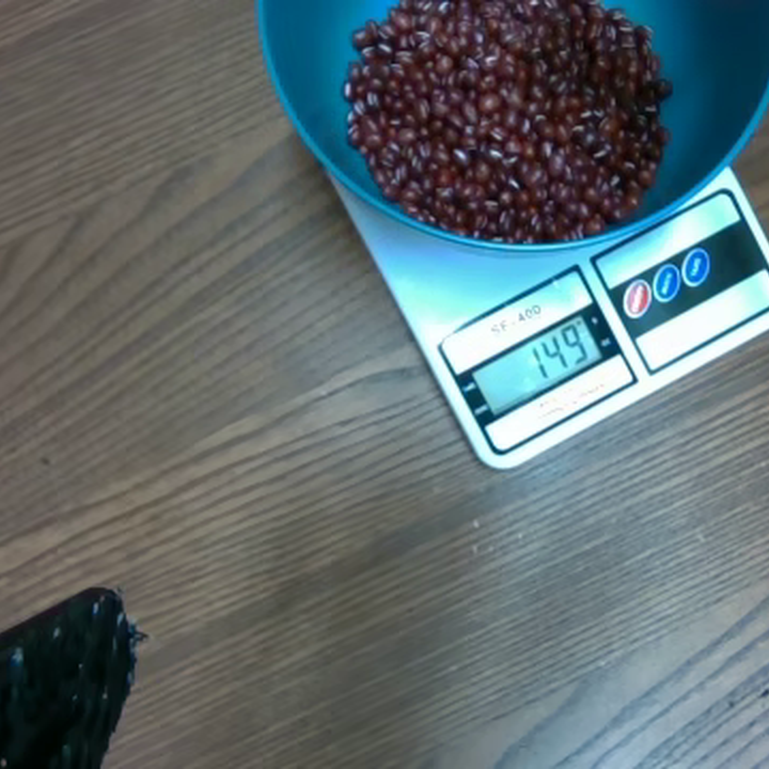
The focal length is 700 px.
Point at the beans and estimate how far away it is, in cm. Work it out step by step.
Location: (500, 107)
Edges: (349, 121), (658, 121)
Apparent size = 658 - 349 = 309 px
Physical size ≈ 12.1 cm
Depth = focal length × physical size / apparent size = 700 × 12.1 / 309 = 27.4 cm
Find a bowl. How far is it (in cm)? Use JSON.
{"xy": [748, 63], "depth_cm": 23.0}
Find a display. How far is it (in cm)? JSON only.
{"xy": [537, 351], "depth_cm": 29.0}
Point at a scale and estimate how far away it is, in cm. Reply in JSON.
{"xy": [720, 293], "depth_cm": 29.5}
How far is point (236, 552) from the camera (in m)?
0.30
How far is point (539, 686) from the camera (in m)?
0.29
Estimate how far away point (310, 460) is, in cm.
30.3
